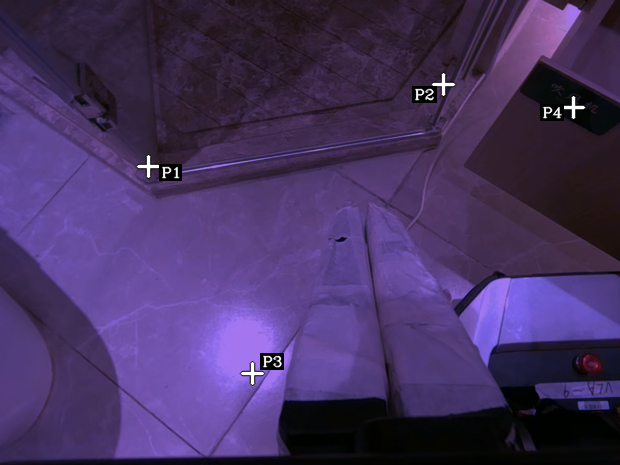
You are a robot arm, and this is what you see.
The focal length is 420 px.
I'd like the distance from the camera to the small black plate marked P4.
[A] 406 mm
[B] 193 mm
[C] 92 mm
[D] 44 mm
A
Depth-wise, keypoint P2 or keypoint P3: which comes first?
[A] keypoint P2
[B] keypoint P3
B
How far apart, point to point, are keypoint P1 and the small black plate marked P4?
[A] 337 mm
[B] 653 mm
B
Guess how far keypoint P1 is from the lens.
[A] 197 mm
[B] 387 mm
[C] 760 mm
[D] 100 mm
C
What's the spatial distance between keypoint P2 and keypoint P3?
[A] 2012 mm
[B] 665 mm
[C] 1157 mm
B
